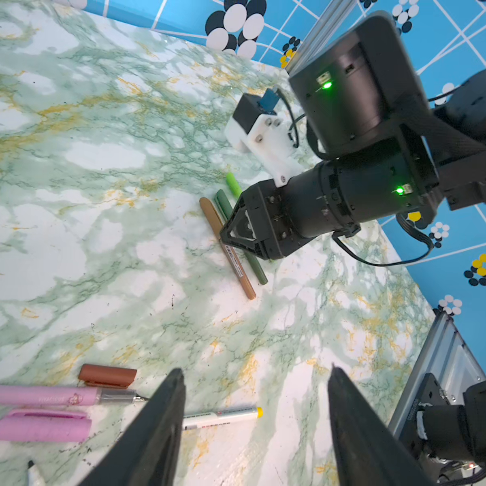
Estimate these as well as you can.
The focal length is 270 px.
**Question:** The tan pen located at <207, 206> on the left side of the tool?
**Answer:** Yep.

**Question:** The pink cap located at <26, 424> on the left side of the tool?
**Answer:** Yep.

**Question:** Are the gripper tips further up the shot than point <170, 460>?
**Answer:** Yep.

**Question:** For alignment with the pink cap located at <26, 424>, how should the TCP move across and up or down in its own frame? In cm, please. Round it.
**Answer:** Aligning the claw with the pink cap located at <26, 424> in the gripper's frame takes 15 cm to the left and 11 cm down.

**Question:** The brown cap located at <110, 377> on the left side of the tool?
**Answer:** Yep.

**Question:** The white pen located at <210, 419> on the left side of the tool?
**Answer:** Yep.

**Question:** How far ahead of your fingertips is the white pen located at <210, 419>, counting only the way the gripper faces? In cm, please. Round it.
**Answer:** The remaining forward travel before the fingers are even with the white pen located at <210, 419> is 9 cm.

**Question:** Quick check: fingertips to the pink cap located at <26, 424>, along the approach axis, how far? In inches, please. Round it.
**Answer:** In the gripper's forward direction, the gap from the tips to the pink cap located at <26, 424> measures 2 in.

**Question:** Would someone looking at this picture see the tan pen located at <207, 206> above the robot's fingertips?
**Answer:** Yep.

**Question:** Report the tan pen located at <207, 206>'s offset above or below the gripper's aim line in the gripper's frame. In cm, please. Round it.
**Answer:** In the tool frame, the vertical correction needed to align with the tan pen located at <207, 206> is 5 cm down.

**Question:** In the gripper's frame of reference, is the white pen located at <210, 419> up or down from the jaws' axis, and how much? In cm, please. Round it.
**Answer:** The gripper's vertical error to the white pen located at <210, 419>, expressed in its own frame, is 17 cm down.

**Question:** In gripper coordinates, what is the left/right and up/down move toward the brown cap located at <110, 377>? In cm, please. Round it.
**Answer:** The in-plane displacement from the gripper axis to the brown cap located at <110, 377> amounts to 12 cm to the left and 11 cm down.

